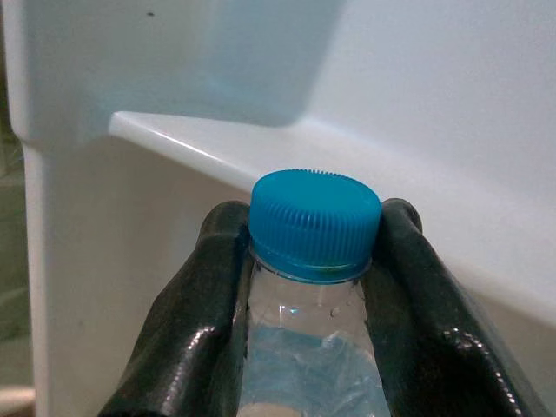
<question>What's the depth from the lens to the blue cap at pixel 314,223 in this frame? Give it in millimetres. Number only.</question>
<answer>69</answer>
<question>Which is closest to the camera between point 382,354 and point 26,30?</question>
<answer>point 382,354</answer>
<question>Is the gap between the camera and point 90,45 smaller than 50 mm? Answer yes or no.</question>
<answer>No.</answer>
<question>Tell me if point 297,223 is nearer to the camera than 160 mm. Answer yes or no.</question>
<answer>Yes.</answer>
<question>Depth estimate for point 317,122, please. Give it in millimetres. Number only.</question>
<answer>181</answer>
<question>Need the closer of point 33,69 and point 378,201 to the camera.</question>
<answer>point 378,201</answer>
